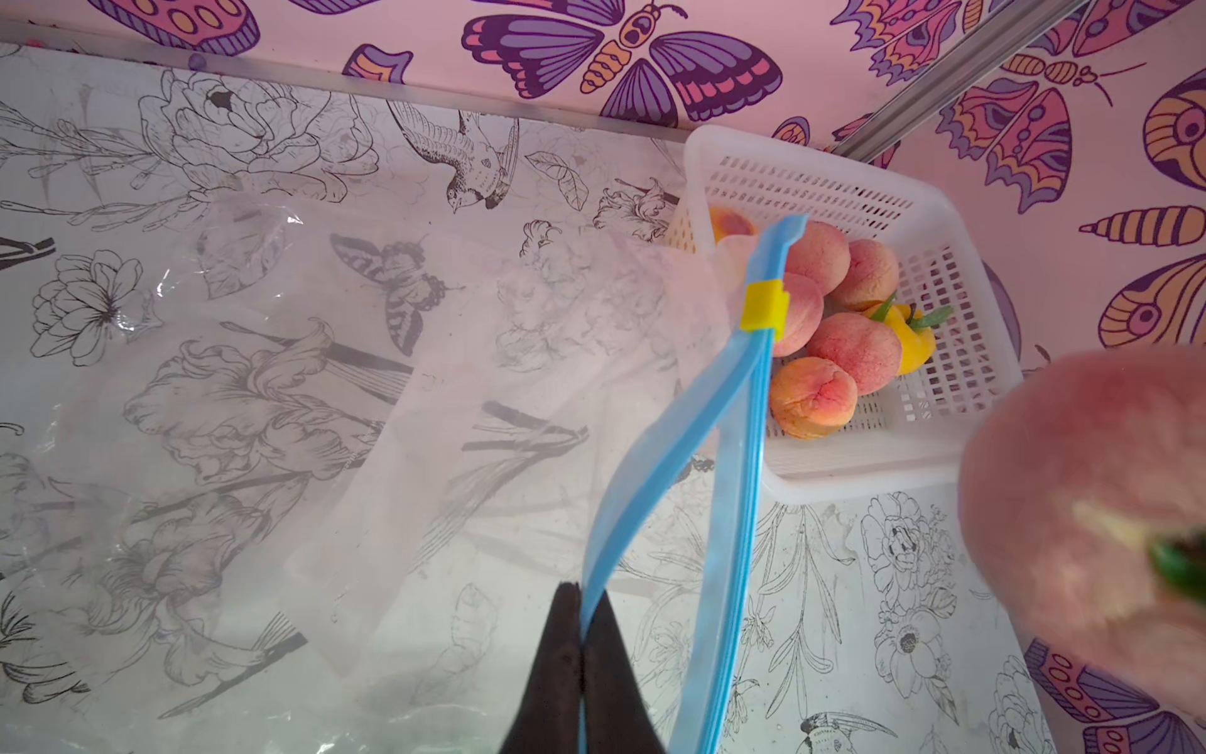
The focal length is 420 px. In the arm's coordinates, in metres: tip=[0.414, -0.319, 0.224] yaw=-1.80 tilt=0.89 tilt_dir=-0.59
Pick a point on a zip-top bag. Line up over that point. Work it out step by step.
Zip-top bag: pixel (392, 392)
Where the gripper would land: (458, 558)
Error right in the picture ≈ -0.053 m
Error up in the picture ≈ 0.100 m
Picture right, in the arm's axes = (cos(yaw), sin(yaw)) = (cos(-1.80), sin(-1.80)) = (-0.227, -0.974)
Picture up, in the arm's axes = (-sin(yaw), cos(yaw)) = (0.974, -0.227)
Move = error right * picture right + error up * picture up = -0.053 * (-0.227, -0.974) + 0.100 * (0.974, -0.227) = (0.109, 0.029) m
Goal = tip + move = (0.414, -0.319) + (0.109, 0.029) = (0.523, -0.290) m
Distance to move = sqrt(0.109^2 + 0.029^2) = 0.113 m
Lined up before the move (within 0.02 m)? 0.113 >= 0.02, so no
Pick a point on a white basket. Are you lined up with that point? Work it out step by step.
White basket: pixel (848, 483)
Where the gripper would land: (458, 558)
Error right in the picture ≈ 0.237 m
Error up in the picture ≈ 0.042 m
Picture right, in the arm's axes = (cos(yaw), sin(yaw)) = (cos(-1.80), sin(-1.80)) = (-0.227, -0.974)
Picture up, in the arm's axes = (-sin(yaw), cos(yaw)) = (0.974, -0.227)
Move = error right * picture right + error up * picture up = 0.237 * (-0.227, -0.974) + 0.042 * (0.974, -0.227) = (-0.013, -0.240) m
Goal = tip + move = (0.414, -0.319) + (-0.013, -0.240) = (0.401, -0.559) m
Distance to move = sqrt((-0.013)^2 + (-0.240)^2) = 0.240 m
Lined up (within 0.02 m)? 0.240 >= 0.02, so no
